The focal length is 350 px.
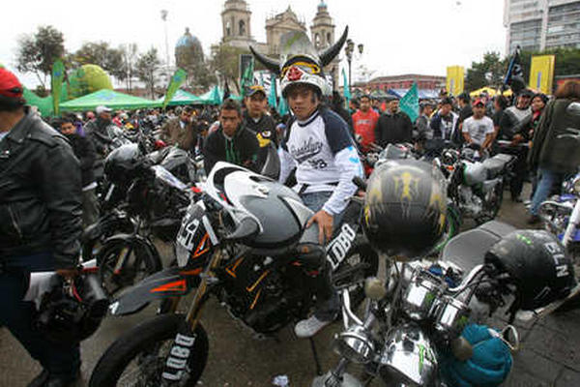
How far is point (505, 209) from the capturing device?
650 centimetres

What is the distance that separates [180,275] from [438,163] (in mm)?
3353

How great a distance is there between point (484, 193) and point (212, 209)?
4846 mm

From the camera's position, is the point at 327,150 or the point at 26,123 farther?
the point at 327,150

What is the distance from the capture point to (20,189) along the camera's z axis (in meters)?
2.02

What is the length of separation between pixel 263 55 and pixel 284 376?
2667 millimetres

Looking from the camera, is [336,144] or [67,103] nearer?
[336,144]

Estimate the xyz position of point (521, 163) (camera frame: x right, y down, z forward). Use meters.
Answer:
(4.46, -0.59, 6.76)

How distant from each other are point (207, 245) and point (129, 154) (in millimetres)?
2348

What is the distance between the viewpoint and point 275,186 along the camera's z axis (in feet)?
7.27

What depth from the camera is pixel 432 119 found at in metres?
8.56

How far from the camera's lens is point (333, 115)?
2625 mm

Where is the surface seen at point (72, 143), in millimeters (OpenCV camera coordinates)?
(-2650, -608, 4285)

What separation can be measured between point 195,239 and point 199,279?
11.2 inches

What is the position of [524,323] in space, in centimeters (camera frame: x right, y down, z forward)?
(207, 115, 310)

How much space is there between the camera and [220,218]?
80.0 inches

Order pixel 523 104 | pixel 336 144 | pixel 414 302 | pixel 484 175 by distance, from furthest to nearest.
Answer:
pixel 523 104 → pixel 484 175 → pixel 336 144 → pixel 414 302

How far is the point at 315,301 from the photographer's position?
259 centimetres

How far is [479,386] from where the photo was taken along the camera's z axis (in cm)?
177

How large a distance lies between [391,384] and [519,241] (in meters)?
1.02

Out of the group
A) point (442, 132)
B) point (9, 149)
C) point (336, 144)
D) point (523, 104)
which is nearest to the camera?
point (9, 149)

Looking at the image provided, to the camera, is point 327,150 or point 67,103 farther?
point 67,103

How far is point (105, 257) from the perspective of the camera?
11.5ft
